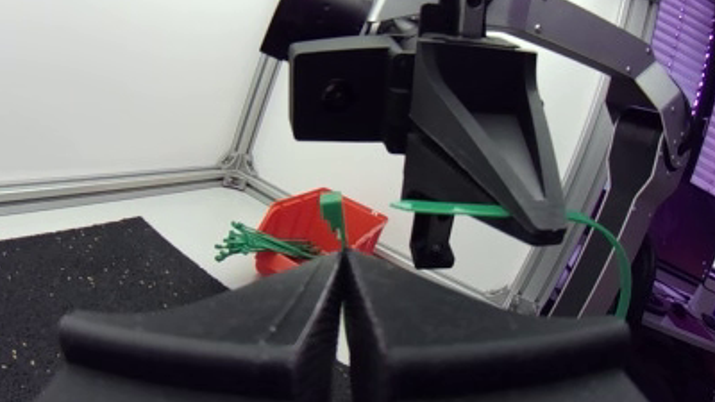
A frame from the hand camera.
Camera distance of the spot at (190, 283)? (Unit: metres) Round it. Answer: 0.52 meters
What's the z-distance of the spot at (342, 374) from the camera? (Unit: metres) Round it. Answer: 0.47 meters
At what distance from the camera does the spot at (65, 129) appear? (Unit: metres) Round it. Answer: 0.53 meters
does the spot at (185, 143) sit closer to the lens than the spot at (379, 99) does
Reply YES or NO. Answer: NO
Camera-to-spot at (274, 197) range? (Unit: metres) Round it. Answer: 0.93 meters
How far is the spot at (65, 129) away from the spot at (185, 143)? (Unit: metres) Round it. Answer: 0.30 meters
